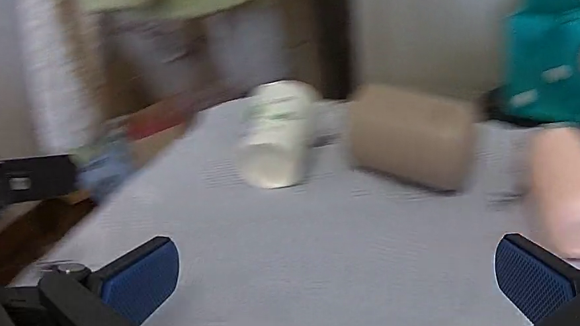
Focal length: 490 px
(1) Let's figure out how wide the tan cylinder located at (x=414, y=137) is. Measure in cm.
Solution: ~7.4 centimeters
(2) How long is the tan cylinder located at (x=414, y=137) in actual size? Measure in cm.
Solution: ~10.8 centimeters
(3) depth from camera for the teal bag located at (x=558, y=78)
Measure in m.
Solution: ~0.799 meters
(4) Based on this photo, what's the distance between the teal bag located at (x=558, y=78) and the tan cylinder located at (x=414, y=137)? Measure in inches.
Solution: ~20.7 inches
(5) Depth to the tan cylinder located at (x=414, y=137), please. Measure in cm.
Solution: ~39.5 centimeters
